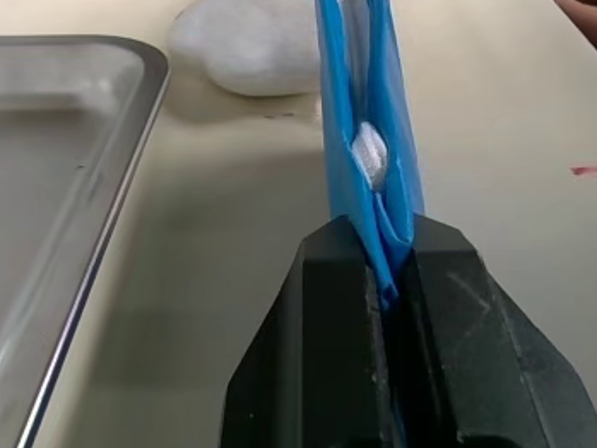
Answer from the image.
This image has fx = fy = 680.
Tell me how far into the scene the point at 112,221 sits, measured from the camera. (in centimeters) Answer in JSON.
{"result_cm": 19.0}
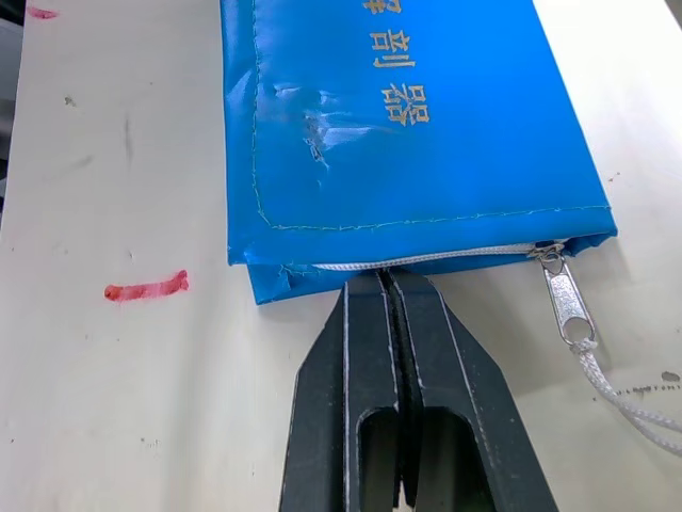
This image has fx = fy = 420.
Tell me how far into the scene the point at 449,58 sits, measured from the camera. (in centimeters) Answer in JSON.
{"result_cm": 10.1}
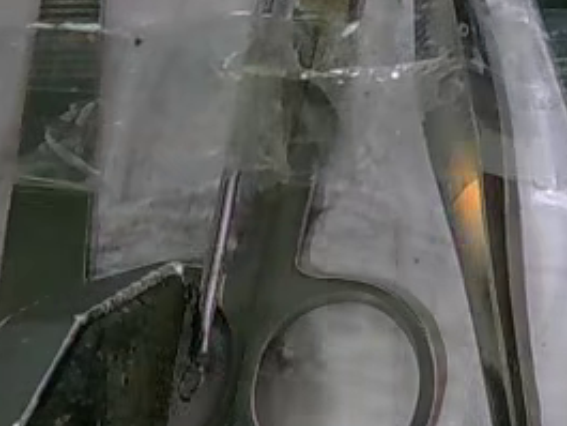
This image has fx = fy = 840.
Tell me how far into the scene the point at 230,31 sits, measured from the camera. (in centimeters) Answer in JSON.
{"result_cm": 13.0}
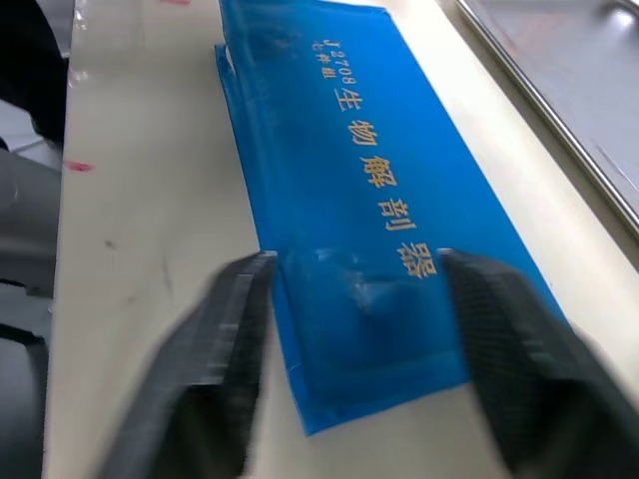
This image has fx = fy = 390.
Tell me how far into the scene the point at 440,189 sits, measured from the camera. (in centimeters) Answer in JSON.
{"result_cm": 13.4}
